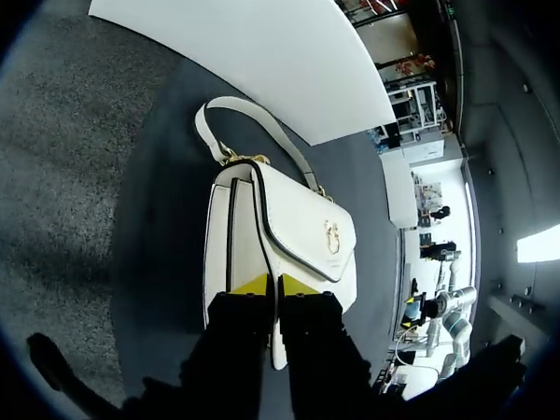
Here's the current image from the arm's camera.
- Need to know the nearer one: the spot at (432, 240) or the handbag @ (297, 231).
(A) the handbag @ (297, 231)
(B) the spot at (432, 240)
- A
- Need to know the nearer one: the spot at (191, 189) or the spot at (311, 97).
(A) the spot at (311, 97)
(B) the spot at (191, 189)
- B
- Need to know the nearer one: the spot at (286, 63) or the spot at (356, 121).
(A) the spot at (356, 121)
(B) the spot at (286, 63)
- B
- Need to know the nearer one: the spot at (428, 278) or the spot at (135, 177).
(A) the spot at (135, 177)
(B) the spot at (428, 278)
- A
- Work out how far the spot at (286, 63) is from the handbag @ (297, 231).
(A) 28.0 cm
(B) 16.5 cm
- B
